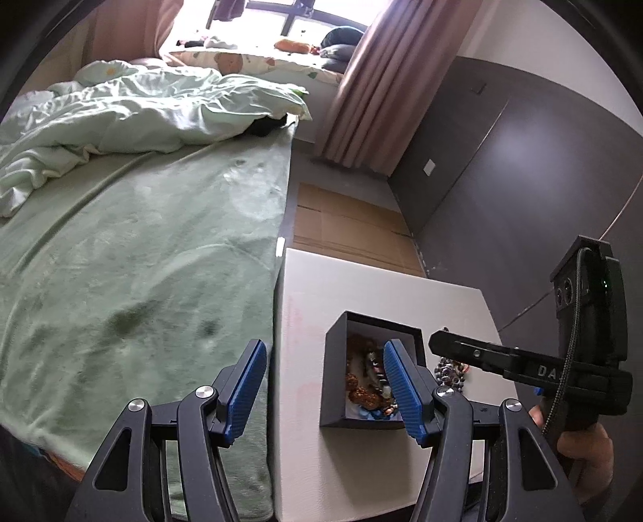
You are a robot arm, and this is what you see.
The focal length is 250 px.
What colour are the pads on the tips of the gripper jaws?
The pads are blue.
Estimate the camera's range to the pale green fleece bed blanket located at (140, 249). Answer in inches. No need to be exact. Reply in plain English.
From the viewpoint of this photo, the pale green fleece bed blanket located at (140, 249) is 11 inches away.
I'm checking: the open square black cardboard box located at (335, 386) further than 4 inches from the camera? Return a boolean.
True
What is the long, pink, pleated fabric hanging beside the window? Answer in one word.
Curtain
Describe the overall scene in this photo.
The photo shows a bedroom seen from a gripper with two dark jaws at the bottom of the view. A bed with rumpled bedding is on the left, and a small table holding an open box of jewellery or beads stands beside it. There is a window with a curtain at the far end, and a hand holds a dark device on the right.
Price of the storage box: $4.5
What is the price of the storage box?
$4.5
